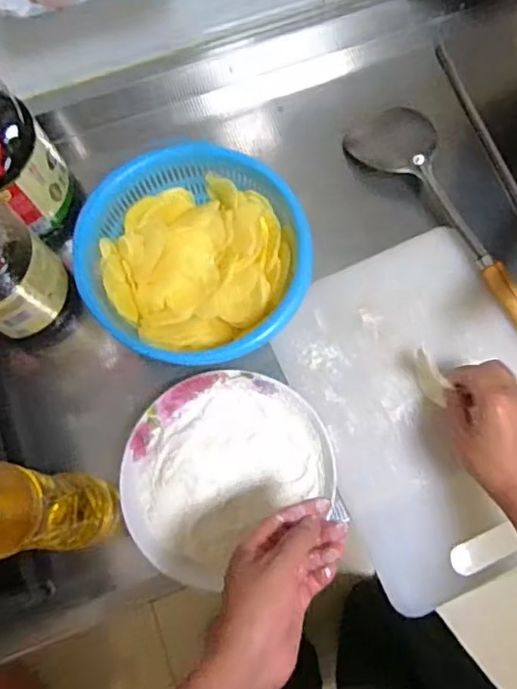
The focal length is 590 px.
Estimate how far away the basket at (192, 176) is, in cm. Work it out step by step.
Endpoints: (72, 254), (313, 254)
Actual span ≈ 24.1 cm
Apparent span = 313 - 72 = 241 px
Depth = focal length · actual span / apparent span = 590 · 24.1 / 241 = 59.0 cm
